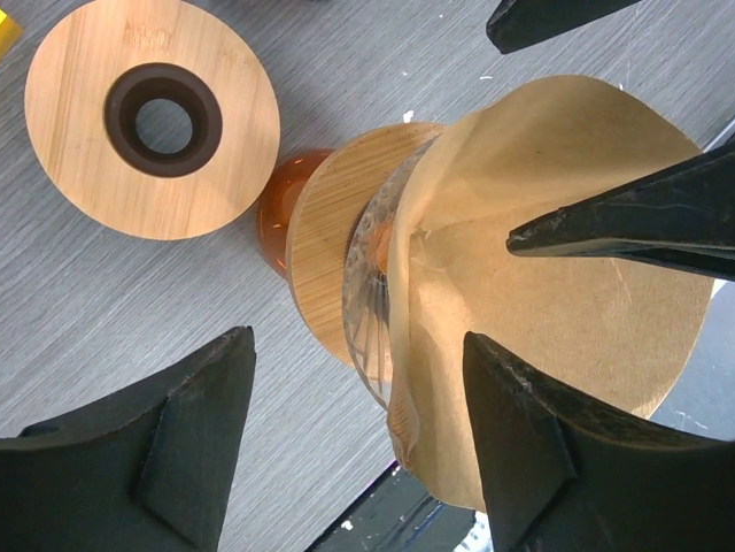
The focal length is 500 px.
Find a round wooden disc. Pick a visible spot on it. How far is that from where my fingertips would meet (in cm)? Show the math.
Where the fingertips would meet: at (356, 338), depth: about 14.9 cm
Round wooden disc: at (116, 37), depth: about 23.6 cm
Forward = object depth - fingertip depth = 23.6 - 14.9 = 8.7 cm
Right of the fingertips: about -11.7 cm
Down from the fingertips: about -13.4 cm
Distance = sqrt(forward^2 + right^2 + down^2) = sqrt(8.7^2 + (-11.7)^2 + (-13.4)^2) = 19.8 cm
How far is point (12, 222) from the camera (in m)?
0.262
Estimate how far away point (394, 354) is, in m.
0.110
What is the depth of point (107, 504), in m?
0.065
